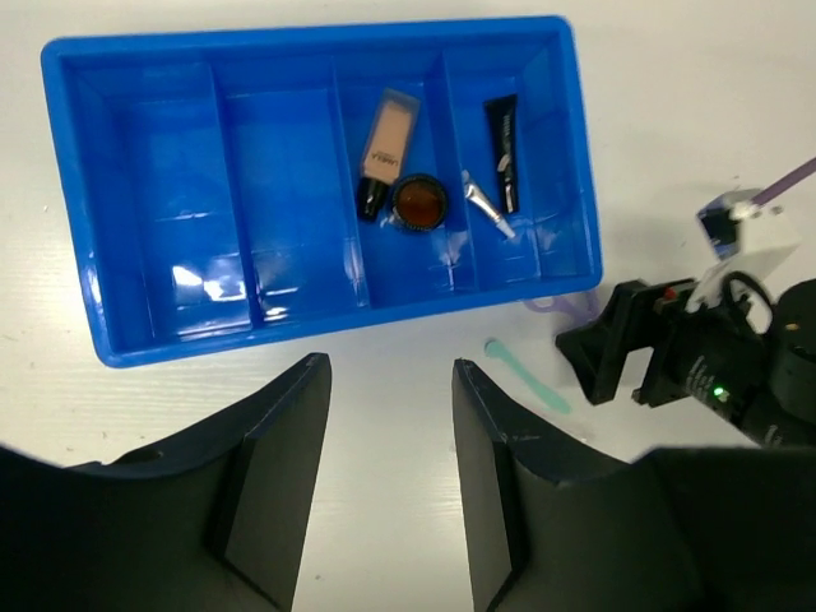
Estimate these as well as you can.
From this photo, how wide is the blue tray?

It measures about 20.2 centimeters.

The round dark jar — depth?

39.0 centimeters from the camera.

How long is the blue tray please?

34.9 centimeters, roughly.

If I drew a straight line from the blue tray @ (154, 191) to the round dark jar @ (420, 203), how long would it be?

That's roughly 20.3 centimeters.

